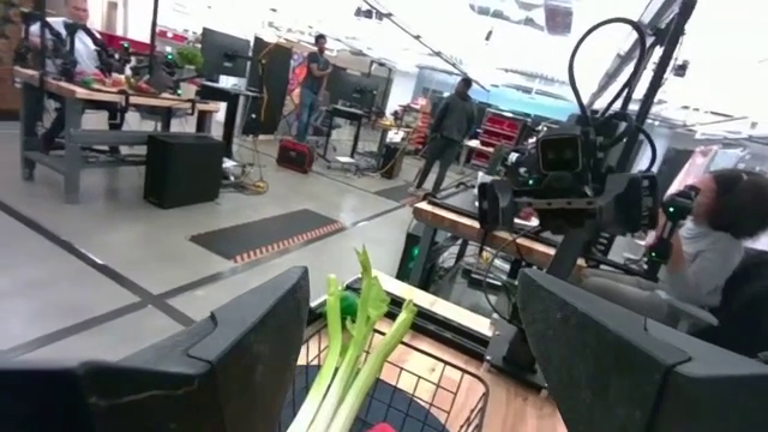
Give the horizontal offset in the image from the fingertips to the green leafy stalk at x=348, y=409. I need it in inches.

2.1 left

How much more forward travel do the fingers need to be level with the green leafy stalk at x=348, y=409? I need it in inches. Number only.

9.5

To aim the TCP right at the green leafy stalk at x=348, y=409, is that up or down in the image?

down

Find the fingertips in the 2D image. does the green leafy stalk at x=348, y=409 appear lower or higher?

lower

